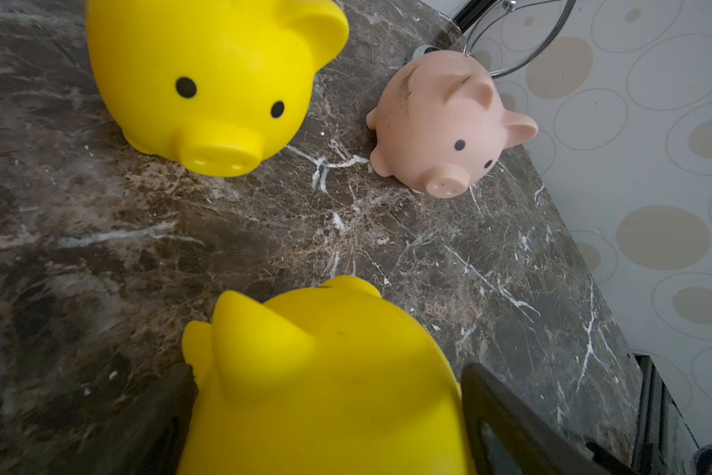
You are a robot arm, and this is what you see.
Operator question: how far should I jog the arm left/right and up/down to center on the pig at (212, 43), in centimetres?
Move 4.0 cm to the left and 9.3 cm up to align with the pig at (212, 43).

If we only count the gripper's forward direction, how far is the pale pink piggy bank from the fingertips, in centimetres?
15.6 cm along the approach axis.

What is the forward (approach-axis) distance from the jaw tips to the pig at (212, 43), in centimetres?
The pig at (212, 43): 5.6 cm.

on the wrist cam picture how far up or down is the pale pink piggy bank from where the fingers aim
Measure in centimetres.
5.1 cm up in the wrist view.

